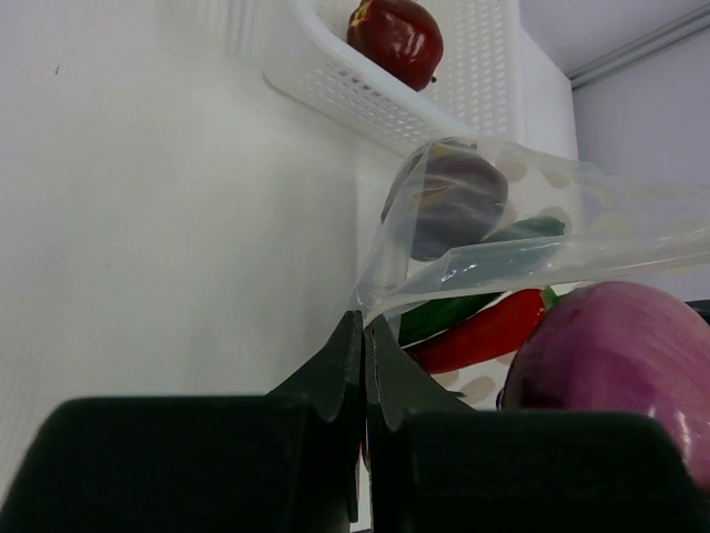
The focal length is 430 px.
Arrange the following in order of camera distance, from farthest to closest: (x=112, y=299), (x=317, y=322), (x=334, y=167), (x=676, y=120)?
(x=676, y=120) → (x=334, y=167) → (x=317, y=322) → (x=112, y=299)

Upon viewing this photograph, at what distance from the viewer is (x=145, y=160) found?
0.274 meters

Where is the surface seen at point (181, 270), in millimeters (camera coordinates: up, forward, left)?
(-2, 277, 115)

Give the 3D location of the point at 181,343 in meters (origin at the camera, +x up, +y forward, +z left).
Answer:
(-0.048, 0.269, 0.112)

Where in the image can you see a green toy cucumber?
[444,314]

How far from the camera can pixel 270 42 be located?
341mm

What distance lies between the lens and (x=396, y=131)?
1.246ft

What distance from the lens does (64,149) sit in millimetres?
245

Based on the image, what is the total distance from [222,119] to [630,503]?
0.334 m

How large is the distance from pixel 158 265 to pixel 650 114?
2.699 ft

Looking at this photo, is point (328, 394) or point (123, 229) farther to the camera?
point (123, 229)

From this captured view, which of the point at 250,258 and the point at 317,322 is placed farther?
the point at 317,322

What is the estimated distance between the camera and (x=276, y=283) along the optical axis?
0.322 m

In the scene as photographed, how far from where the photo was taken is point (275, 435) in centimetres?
3.3

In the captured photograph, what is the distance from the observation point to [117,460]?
0.031 meters

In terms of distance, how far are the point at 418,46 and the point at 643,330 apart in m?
0.337

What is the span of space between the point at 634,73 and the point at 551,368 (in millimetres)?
885

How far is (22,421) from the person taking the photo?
8.39 inches

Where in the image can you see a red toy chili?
(488,333)
